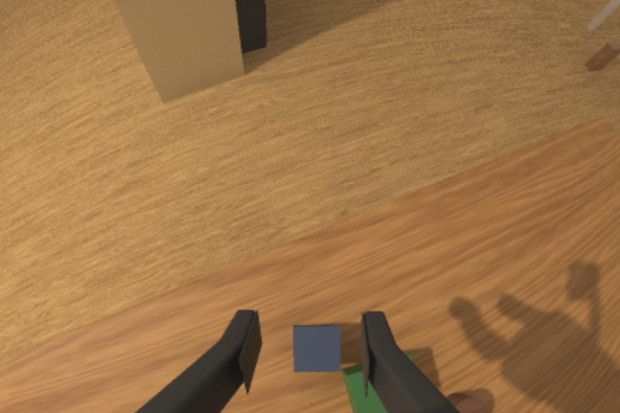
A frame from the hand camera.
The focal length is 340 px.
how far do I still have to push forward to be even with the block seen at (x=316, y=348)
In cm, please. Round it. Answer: 12cm
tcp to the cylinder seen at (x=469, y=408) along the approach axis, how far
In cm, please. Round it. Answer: 10cm
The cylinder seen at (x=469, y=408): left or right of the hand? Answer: Right
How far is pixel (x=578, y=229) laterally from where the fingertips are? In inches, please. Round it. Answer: Right: 14in
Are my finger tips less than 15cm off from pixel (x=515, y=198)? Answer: No
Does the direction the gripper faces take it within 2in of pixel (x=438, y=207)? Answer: No
